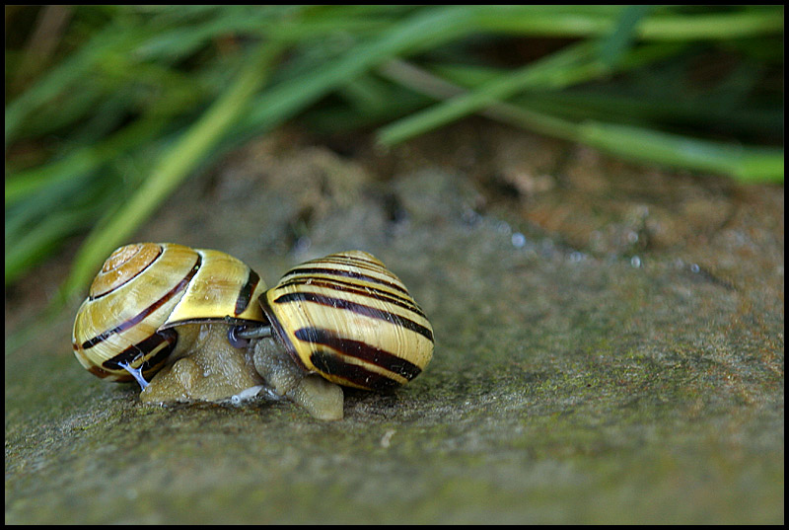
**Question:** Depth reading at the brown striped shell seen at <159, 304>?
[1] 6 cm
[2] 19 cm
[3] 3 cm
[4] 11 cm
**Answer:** [4]

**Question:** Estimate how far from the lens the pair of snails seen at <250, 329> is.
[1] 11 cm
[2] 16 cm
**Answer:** [1]

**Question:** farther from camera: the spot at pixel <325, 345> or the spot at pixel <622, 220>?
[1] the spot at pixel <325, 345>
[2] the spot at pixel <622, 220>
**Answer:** [2]

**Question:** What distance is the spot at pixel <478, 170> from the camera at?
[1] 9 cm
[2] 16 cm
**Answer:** [2]

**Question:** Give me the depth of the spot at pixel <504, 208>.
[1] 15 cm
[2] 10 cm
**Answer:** [1]

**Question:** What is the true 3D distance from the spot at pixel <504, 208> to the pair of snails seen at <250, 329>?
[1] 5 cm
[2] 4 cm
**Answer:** [1]

